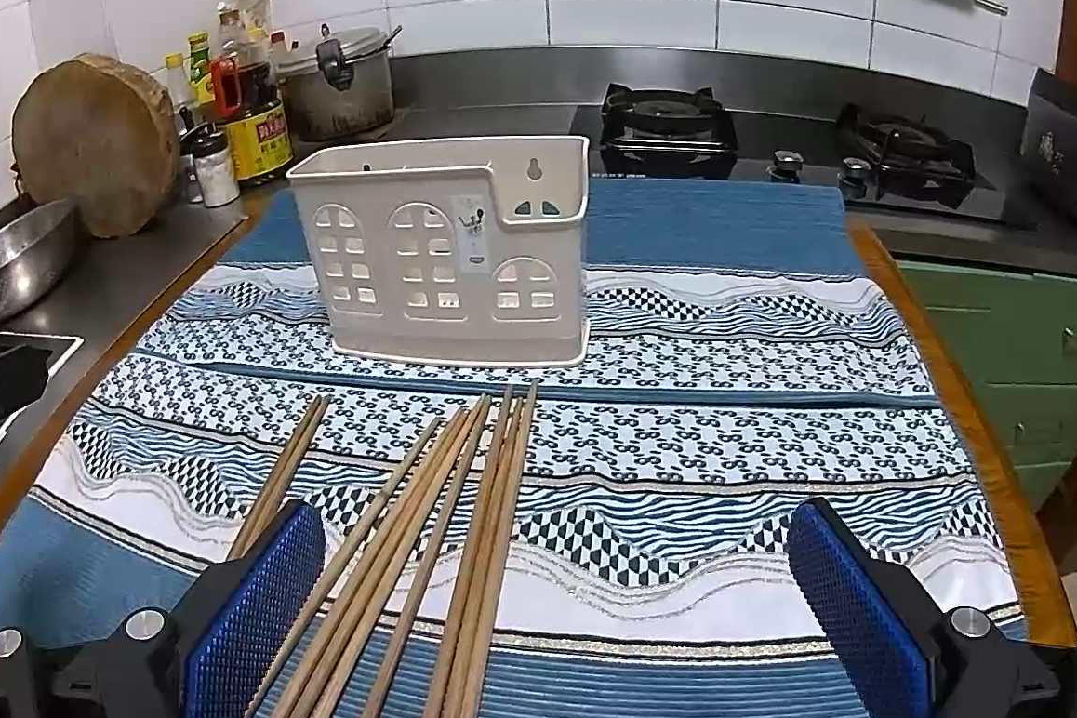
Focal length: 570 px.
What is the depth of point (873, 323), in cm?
40.8
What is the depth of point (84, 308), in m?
0.548
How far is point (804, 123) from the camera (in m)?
0.957
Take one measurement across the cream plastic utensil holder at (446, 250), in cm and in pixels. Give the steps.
Actual span ≈ 15.6 cm
Opposite edges: (438, 139), (438, 364)
Span in pixels = 364 - 139 = 225 px
